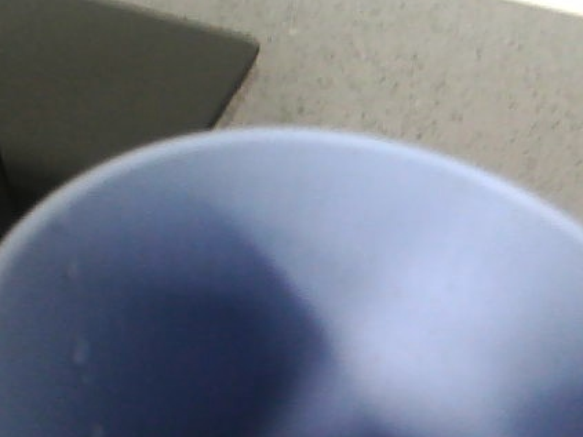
### From the wrist camera view, how far is the blue cup at <262, 356> from the fingertips? [inches] Digits only.
0.5

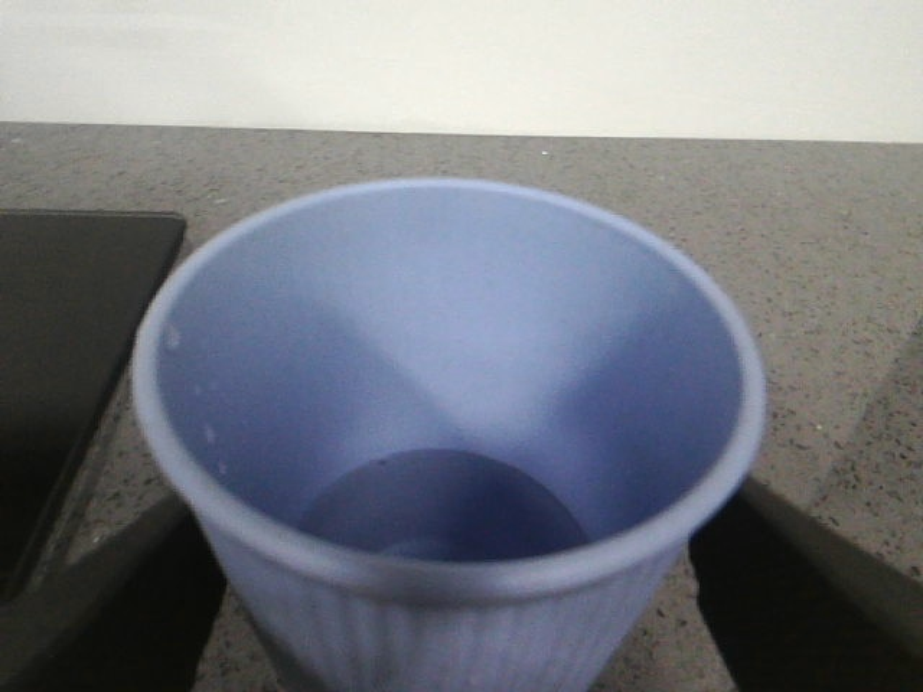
### From the wrist camera view, how far is the light blue ribbed paper cup at <447, 411> from the fingertips? [inches] Digits only.
1.4

